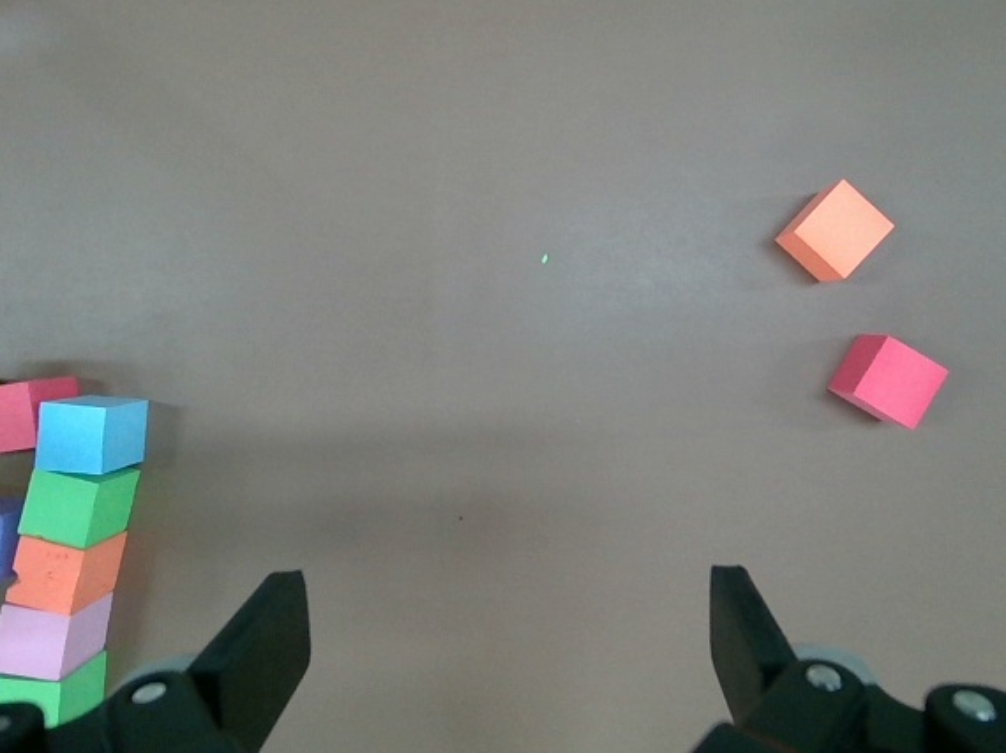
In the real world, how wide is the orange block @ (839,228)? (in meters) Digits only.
0.074
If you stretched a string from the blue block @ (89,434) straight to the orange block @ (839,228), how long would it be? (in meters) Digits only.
0.672
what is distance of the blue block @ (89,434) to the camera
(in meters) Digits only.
0.589
